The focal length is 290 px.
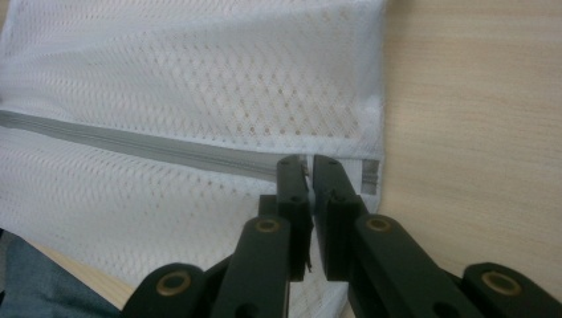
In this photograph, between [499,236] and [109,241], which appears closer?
[499,236]

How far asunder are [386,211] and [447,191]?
2.6cm

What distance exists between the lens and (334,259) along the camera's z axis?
0.252 ft

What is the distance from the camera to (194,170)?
0.592ft

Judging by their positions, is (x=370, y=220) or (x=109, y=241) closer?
(x=370, y=220)

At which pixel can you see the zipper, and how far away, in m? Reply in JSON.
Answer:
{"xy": [131, 142], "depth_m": 0.212}

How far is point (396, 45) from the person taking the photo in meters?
0.136

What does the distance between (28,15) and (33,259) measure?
25.3 cm

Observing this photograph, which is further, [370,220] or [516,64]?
[516,64]

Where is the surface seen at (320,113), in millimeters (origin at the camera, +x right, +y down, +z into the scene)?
(20, -23, 143)

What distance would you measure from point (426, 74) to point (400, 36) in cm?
2.3

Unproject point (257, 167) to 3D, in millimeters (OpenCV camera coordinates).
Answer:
(-13, 5, 162)

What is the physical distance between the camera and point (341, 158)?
13.1 centimetres

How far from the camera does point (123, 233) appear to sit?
0.674 ft

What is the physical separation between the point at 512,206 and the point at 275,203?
97 millimetres

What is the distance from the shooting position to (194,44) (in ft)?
0.608

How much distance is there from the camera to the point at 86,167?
0.733ft

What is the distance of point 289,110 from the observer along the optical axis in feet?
0.508
